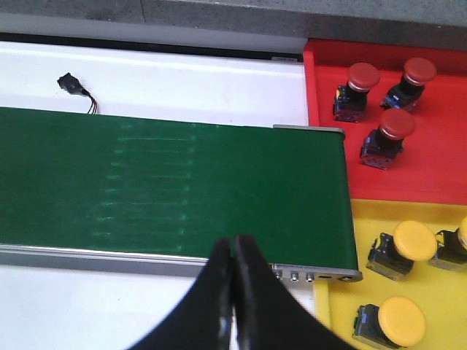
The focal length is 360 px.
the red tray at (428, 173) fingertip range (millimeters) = 405
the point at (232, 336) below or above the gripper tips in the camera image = below
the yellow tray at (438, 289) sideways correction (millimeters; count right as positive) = 211
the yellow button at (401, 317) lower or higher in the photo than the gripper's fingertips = lower
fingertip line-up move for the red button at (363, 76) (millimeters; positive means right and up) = [154, 23]
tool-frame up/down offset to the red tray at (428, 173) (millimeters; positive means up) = -92
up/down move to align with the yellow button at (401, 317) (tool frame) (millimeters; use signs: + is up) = -141
